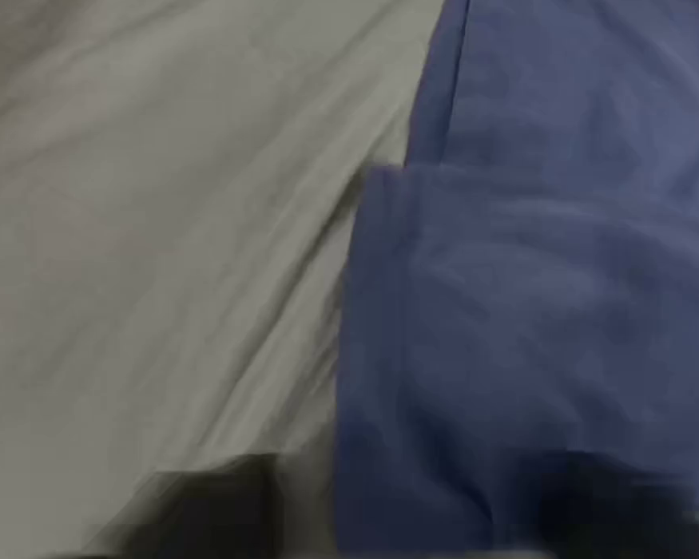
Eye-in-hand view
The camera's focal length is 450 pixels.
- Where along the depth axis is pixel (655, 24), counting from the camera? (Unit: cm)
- Approximately 23.2 cm
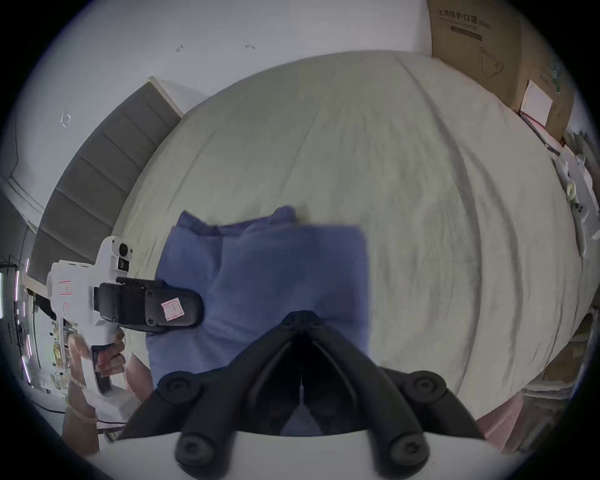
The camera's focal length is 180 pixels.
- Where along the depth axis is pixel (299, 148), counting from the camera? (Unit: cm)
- Approximately 23.4 cm
